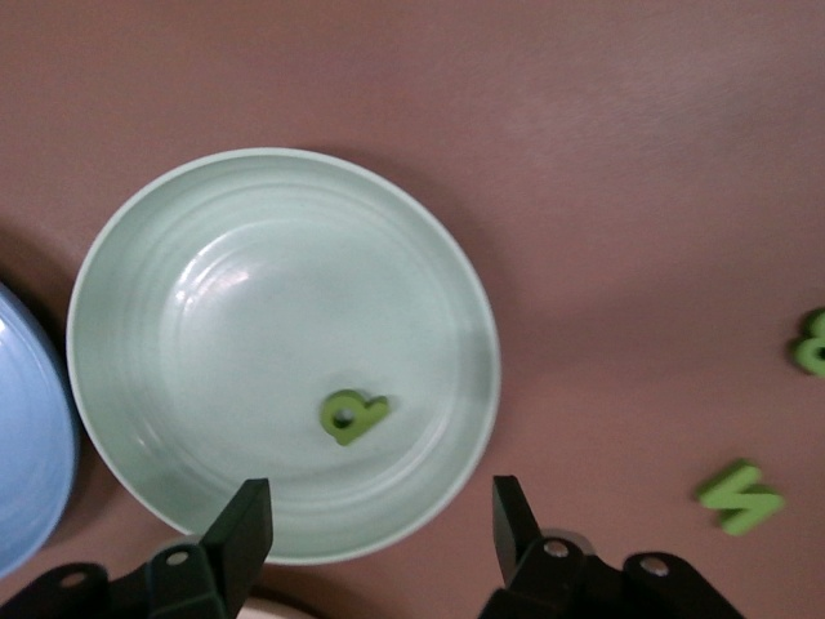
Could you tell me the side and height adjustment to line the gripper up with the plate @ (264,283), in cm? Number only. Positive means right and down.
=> [-6, -6]
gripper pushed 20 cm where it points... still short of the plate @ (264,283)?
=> No
